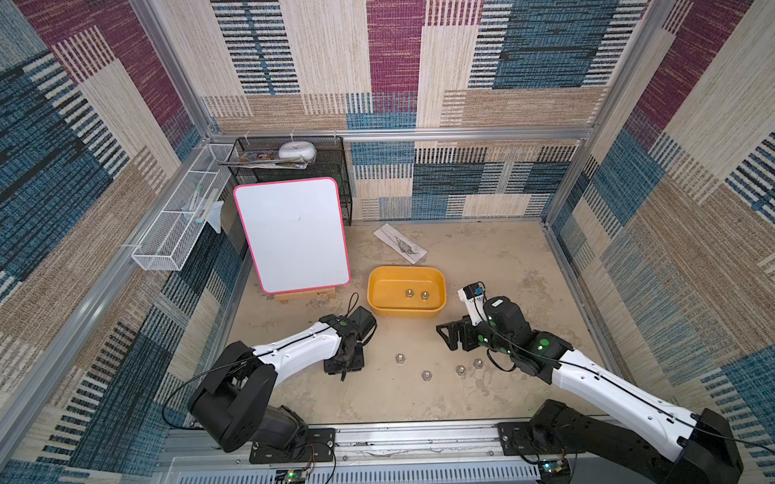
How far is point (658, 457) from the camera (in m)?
0.442
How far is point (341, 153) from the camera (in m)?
0.979
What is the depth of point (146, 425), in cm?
70.5
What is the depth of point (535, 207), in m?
1.227
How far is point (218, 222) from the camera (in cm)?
80.5
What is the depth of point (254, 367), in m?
0.474
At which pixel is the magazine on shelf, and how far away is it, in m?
(259, 159), 0.931 m
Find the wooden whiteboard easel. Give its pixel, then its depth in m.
(286, 298), 0.991 m
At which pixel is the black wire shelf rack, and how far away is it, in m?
(330, 147), 0.926 m
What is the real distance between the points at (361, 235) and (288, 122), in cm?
47.0
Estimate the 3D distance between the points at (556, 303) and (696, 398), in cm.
38.2
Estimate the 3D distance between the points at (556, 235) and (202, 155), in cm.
126.9
